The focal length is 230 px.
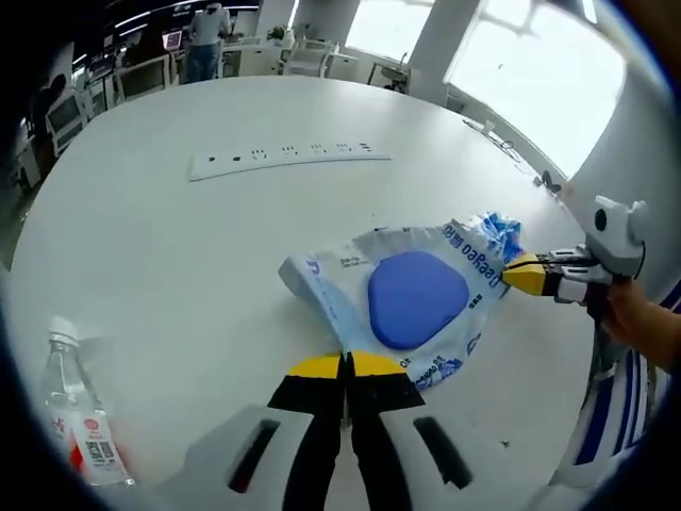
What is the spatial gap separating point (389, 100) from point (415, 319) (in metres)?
0.78

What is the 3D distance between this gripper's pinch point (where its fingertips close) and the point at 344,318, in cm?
1.3

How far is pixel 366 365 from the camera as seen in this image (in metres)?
0.10

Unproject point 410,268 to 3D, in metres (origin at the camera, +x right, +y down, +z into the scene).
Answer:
(0.049, 0.012, 0.168)

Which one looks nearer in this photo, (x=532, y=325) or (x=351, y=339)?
(x=351, y=339)

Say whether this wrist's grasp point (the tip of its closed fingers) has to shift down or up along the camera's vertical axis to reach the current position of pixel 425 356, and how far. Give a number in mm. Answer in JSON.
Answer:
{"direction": "down", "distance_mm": 20}

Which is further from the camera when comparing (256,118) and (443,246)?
(256,118)

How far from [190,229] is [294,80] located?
2.176 ft

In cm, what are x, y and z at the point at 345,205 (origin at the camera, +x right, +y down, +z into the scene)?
(-0.1, -4.9, 23.0)

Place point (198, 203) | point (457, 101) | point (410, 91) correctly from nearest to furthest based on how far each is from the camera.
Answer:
point (198, 203), point (410, 91), point (457, 101)

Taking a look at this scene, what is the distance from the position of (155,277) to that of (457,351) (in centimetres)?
24.1

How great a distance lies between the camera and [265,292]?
0.500 feet

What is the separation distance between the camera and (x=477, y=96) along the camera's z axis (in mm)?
1655

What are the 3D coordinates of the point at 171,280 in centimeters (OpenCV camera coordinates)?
(-13.4, 2.1, 13.2)

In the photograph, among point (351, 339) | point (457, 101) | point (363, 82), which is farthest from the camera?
point (363, 82)

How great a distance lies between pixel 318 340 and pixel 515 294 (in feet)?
0.84

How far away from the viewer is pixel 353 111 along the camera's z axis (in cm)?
44.2

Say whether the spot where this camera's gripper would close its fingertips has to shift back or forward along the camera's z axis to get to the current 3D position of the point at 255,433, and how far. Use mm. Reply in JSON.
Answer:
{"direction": "back", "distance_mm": 78}

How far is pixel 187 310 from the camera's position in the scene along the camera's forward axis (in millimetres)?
125

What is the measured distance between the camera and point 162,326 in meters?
0.11

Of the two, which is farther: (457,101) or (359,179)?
(457,101)

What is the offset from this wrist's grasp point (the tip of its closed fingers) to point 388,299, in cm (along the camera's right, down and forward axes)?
(3.1, -1.9, 2.2)

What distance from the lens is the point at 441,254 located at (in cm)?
19.6

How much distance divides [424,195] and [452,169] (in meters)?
0.17

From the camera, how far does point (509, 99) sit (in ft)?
4.50

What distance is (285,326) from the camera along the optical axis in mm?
143

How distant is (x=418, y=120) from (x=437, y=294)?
1.994 feet
